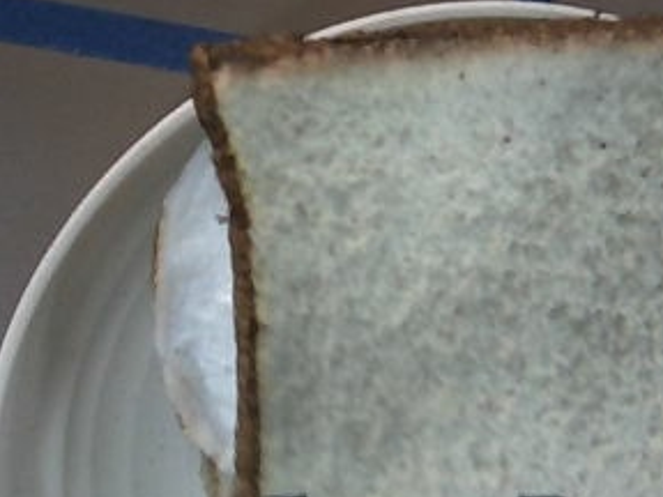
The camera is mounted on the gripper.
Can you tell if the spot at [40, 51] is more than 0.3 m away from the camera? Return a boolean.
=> false
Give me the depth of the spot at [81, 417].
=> 21.7 cm
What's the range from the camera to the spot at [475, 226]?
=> 17.9 cm
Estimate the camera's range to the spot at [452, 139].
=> 17.4 cm
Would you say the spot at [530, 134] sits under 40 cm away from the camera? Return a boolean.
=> true
